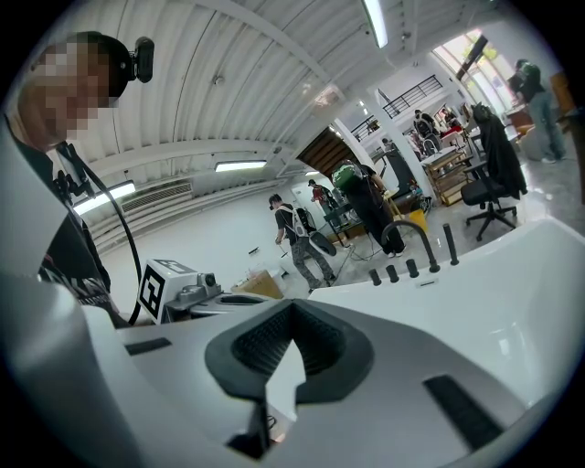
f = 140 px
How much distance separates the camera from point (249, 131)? 1.90 metres
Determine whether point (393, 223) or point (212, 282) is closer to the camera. point (212, 282)
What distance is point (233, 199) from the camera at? 3.21 metres
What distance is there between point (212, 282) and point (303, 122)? 3.20 metres
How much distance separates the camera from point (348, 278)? 1.75 metres
